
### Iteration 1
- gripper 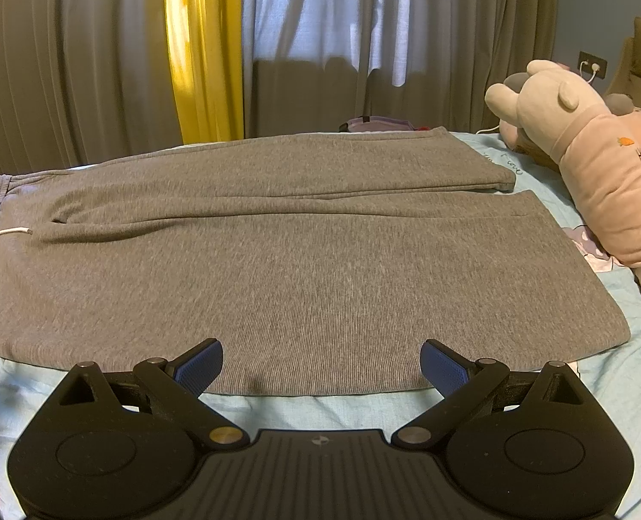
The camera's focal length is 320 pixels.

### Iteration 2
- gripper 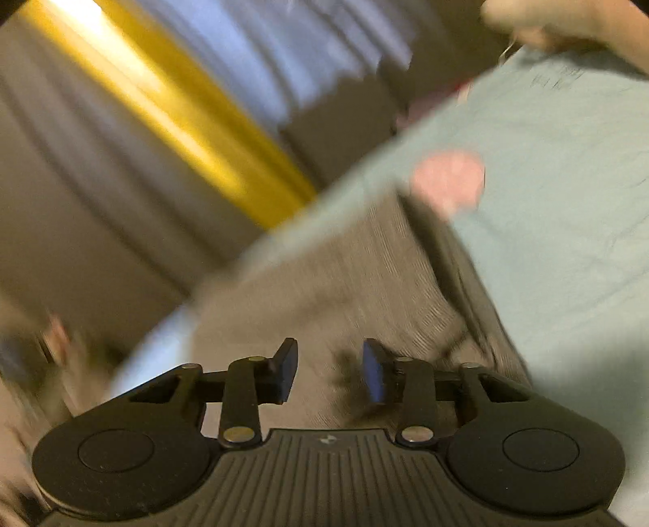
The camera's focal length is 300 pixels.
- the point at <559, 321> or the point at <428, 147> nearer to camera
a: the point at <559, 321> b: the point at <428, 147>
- a
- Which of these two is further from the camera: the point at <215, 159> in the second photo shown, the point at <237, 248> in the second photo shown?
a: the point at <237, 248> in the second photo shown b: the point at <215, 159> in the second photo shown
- a
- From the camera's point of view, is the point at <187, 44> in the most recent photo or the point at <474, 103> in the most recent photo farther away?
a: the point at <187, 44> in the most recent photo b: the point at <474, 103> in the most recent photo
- a
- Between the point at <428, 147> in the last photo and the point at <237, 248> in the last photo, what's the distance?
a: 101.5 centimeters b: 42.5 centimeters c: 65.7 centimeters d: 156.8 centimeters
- a
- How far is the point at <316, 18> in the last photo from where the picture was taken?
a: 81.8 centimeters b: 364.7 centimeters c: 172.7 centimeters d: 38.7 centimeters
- a
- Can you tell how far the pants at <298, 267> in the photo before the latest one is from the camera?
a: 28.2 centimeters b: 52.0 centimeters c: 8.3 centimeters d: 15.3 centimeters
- a
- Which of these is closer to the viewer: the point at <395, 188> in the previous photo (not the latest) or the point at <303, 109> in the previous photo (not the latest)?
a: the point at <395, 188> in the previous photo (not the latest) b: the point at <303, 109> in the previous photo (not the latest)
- a
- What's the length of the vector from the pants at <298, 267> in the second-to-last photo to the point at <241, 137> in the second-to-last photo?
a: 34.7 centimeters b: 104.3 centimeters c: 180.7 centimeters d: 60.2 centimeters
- b
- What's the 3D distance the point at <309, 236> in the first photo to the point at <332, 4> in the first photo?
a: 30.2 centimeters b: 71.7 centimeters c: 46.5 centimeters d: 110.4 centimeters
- d
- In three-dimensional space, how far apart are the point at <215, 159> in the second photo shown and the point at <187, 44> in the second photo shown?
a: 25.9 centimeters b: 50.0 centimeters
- b
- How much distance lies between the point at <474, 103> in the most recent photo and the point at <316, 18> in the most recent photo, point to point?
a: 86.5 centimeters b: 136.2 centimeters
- a
